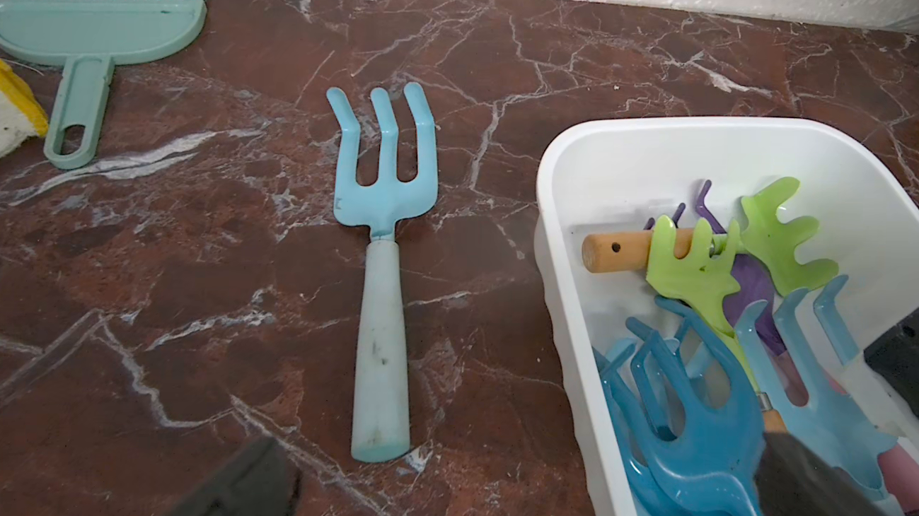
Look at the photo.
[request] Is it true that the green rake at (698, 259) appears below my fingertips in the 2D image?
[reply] No.
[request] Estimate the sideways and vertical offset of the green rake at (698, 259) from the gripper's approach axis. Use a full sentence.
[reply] The in-plane displacement from the gripper axis to the green rake at (698, 259) amounts to 11.2 centimeters to the right and 8.4 centimeters down.
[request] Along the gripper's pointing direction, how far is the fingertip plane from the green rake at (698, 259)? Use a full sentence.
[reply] Measured along the approach axis, the fingertips are short of the green rake at (698, 259) by 18.7 centimeters.
